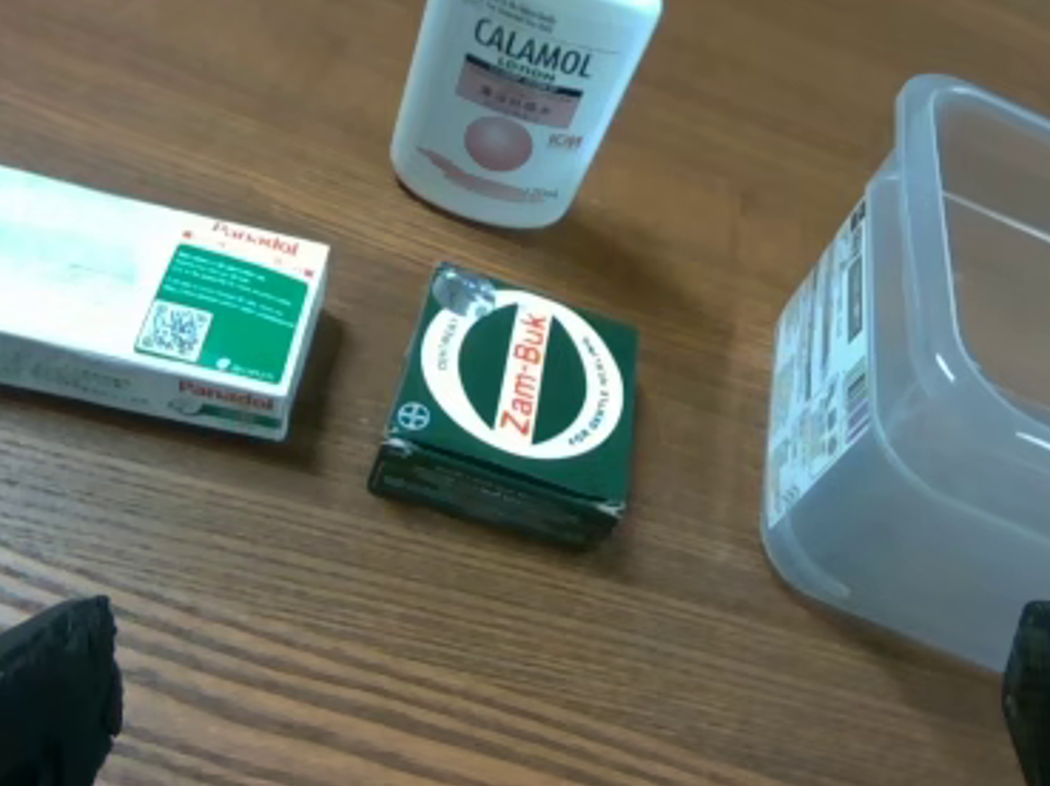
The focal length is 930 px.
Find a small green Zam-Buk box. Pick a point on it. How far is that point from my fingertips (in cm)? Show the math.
Where the fingertips would meet: at (558, 647), depth ~ 9.5 cm
Small green Zam-Buk box: at (513, 417), depth ~ 23.3 cm
Ahead = object depth - fingertip depth = 23.3 - 9.5 = 13.8 cm
Right of the fingertips ~ -1.3 cm
Down from the fingertips ~ -0.9 cm
Straight-line distance = sqrt(ahead**2 + right**2 + down**2) = sqrt(13.8**2 + (-1.3)**2 + (-0.9)**2) = 13.9 cm
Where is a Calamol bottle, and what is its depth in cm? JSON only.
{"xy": [544, 1], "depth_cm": 24.3}
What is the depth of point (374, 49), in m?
0.351
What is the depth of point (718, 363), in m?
0.306
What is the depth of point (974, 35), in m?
0.543
